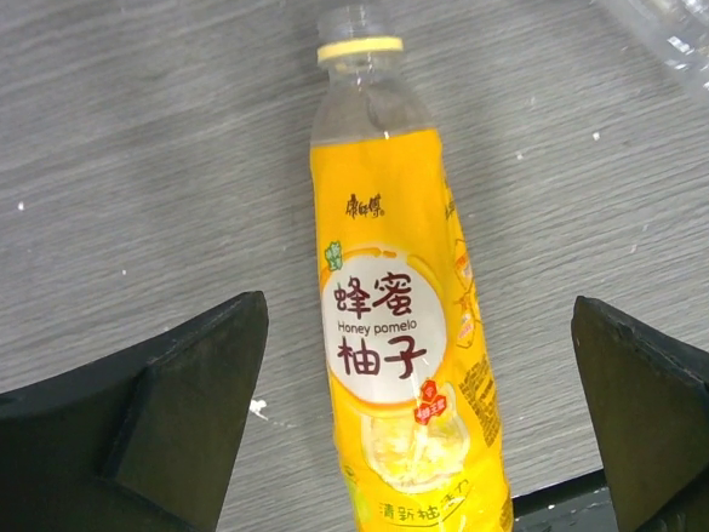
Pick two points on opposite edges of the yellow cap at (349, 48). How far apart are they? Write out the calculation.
Actual size ≈ 3.0 cm
Opposite edges: (318, 53), (402, 41)
Size in pixels = √((402 - 318)² + (53 - 41)²) = 85 px
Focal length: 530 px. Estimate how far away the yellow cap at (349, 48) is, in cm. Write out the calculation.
Depth = focal length · actual size / size in pixels = 530 · 3.0 / 85 = 18.7 cm
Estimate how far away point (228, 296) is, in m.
0.228
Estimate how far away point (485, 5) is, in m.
0.206
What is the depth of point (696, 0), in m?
0.166
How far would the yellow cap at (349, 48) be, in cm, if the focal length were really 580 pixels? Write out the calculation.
Depth = focal length · actual size / size in pixels = 580 · 3.0 / 85 = 20.5 cm
